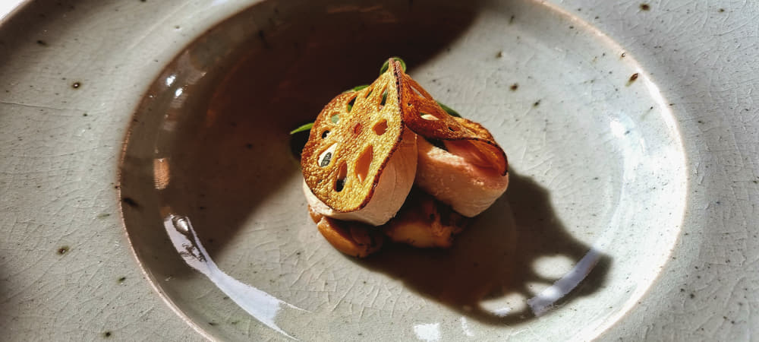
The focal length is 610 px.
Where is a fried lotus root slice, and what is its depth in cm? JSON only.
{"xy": [354, 144], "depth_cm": 18.0}
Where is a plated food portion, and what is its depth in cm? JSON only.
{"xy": [398, 167], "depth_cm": 18.5}
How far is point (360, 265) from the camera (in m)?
0.207
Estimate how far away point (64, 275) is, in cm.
16.1
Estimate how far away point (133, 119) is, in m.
0.199
